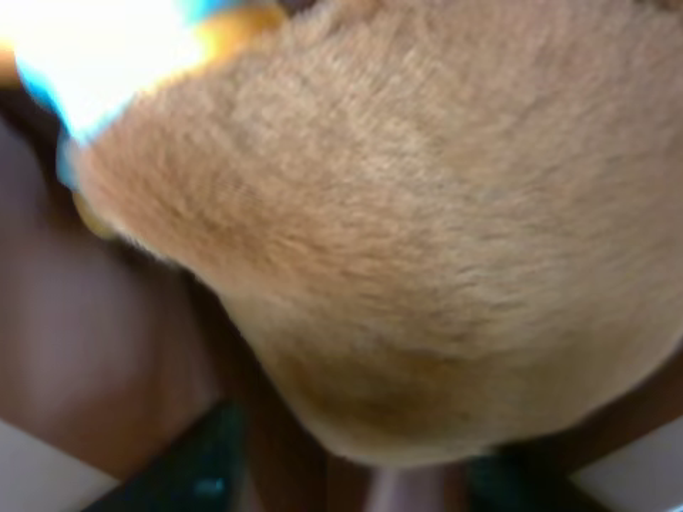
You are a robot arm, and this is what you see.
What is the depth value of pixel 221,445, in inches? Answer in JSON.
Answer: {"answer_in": 3.1}
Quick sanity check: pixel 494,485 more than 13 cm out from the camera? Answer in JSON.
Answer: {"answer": false}
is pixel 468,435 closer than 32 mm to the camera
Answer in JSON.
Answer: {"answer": false}
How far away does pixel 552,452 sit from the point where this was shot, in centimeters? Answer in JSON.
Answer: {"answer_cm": 7.0}
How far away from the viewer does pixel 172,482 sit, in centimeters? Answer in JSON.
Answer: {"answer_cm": 6.2}
